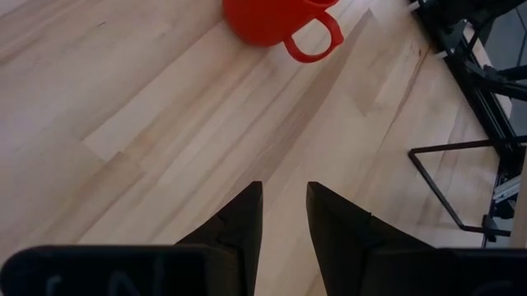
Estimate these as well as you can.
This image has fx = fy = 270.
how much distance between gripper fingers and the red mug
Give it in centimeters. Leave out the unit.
19.3
